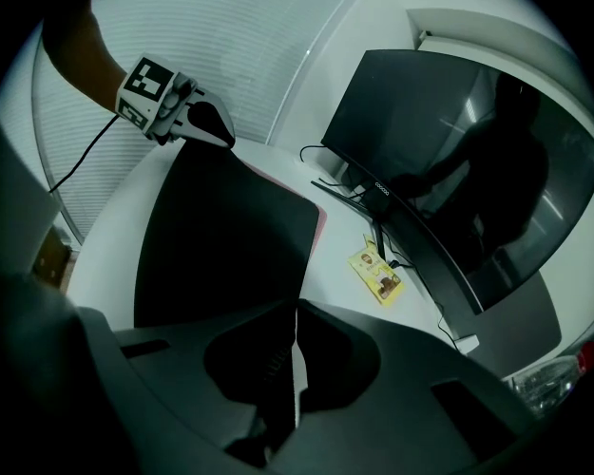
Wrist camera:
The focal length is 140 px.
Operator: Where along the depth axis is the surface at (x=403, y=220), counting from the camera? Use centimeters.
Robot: 33.1
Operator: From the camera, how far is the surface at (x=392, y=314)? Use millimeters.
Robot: 189
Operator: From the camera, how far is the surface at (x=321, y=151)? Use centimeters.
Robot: 66.3
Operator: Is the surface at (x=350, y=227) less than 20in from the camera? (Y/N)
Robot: Y
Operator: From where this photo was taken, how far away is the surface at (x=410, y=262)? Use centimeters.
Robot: 32.9
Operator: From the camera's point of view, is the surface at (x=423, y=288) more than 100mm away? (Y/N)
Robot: Y
